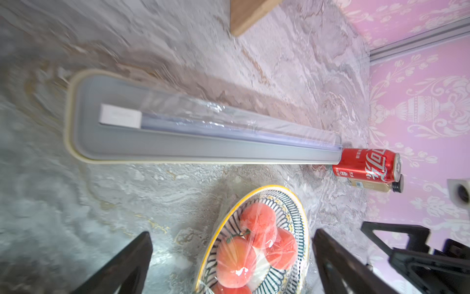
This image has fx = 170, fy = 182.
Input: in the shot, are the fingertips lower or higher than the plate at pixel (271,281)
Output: Higher.
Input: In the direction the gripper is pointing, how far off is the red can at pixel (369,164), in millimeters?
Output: 219 millimeters.
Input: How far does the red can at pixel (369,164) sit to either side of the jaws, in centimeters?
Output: 28 centimeters to the right.
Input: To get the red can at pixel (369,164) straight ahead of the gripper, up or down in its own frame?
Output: Down.
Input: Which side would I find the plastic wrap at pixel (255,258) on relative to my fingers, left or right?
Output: Right.
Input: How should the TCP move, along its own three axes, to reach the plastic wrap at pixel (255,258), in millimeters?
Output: 25 millimeters to the right; 107 millimeters down; 51 millimeters forward.
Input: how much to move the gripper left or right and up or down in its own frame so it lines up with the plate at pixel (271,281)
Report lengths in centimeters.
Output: 6 centimeters to the right; 22 centimeters down.
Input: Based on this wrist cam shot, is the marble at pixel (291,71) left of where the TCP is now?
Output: No.
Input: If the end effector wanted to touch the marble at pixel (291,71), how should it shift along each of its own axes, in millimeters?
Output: 110 millimeters to the right; 62 millimeters up; 273 millimeters forward.
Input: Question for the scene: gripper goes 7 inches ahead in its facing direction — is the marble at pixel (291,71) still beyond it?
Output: Yes.
